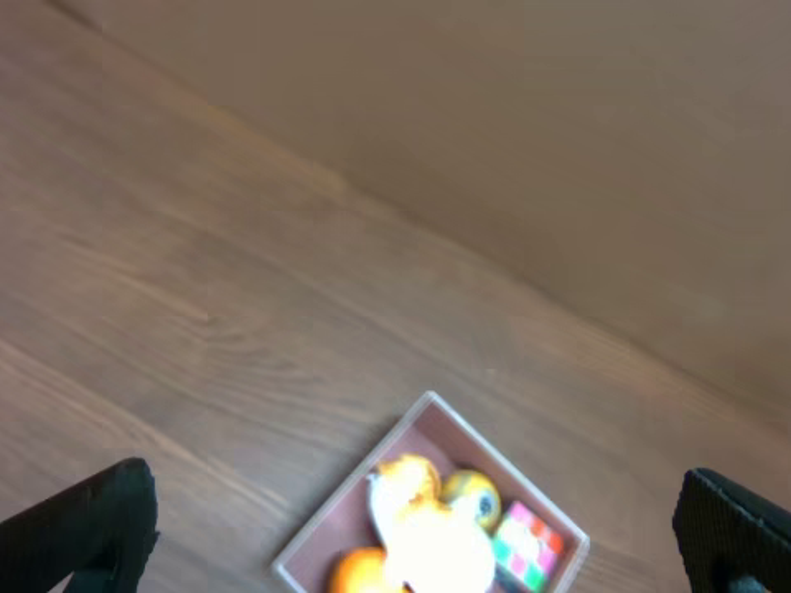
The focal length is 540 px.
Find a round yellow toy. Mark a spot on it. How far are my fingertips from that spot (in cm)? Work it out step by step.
Where the fingertips would meet: pixel (415, 487), depth ≈ 9.5 cm
Round yellow toy: pixel (472, 494), depth ≈ 48.9 cm
Forward = object depth − fingertip depth = 48.9 − 9.5 = 39.4 cm
Right of the fingertips ≈ 4.7 cm
Down from the fingertips ≈ 14.6 cm
Straight-line distance = √(forward² + right² + down²) = √(39.4² + 4.7² + 14.6²) = 42.3 cm
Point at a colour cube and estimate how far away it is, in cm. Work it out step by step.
Location: (526, 542)
Edge pixels: (495, 537), (553, 566)
Span in pixels = √((553 − 495)² + (566 − 537)²) = 65 px
Real span ≈ 5.9 cm
Distance = focal length × real span ÷ span in pixels = 540 × 5.9 ÷ 65 = 49.0 cm
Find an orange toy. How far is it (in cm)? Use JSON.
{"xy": [369, 557], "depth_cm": 44.7}
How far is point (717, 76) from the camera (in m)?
0.411
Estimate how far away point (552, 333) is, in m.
0.672
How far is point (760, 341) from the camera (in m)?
0.605
